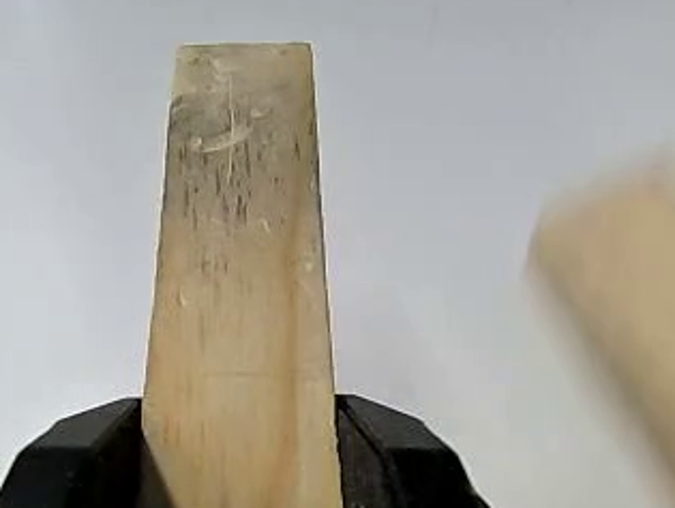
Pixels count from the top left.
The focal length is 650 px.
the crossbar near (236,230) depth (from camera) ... 113 millimetres
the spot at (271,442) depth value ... 86 millimetres
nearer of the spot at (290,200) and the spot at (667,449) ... the spot at (290,200)
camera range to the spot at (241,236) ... 112 millimetres
